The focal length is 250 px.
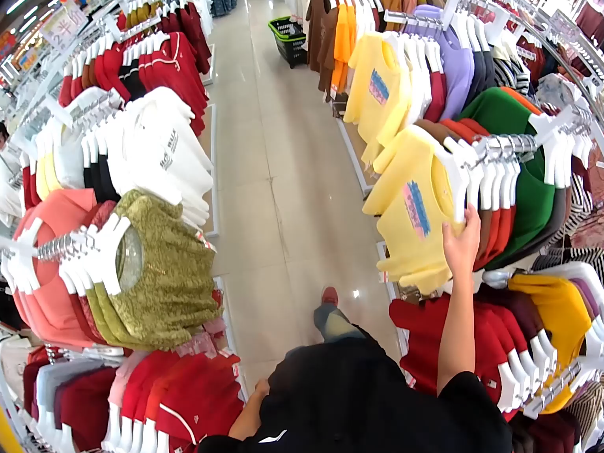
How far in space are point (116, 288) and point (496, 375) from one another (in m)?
0.945

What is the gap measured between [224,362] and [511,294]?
1034 millimetres

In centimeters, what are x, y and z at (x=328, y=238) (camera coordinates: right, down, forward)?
(16.9, 7.5, 158.5)

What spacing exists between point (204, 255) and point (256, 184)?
85.5 cm

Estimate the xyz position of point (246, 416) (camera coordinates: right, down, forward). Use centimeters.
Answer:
(-13.4, 44.3, 43.5)

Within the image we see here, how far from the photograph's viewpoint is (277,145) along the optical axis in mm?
1832

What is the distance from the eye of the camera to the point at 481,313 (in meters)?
0.448

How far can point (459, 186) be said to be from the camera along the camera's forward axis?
436 millimetres

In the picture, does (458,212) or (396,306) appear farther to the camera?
(396,306)

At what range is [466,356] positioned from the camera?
1.118ft

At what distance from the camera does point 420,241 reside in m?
0.686

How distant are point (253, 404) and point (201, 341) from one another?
0.959 metres

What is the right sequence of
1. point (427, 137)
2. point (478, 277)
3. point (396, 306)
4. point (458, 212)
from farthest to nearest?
1. point (396, 306)
2. point (478, 277)
3. point (427, 137)
4. point (458, 212)

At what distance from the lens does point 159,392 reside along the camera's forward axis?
428 millimetres

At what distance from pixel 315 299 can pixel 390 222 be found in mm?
763

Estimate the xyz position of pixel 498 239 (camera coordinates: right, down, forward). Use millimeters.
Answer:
(511, 32, 486)

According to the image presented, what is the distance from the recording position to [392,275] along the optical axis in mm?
920

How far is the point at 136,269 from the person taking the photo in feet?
1.857

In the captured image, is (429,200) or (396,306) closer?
(429,200)

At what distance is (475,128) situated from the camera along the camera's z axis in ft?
1.775

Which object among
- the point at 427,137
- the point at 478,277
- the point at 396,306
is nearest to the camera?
the point at 427,137

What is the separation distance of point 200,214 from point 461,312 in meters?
1.036
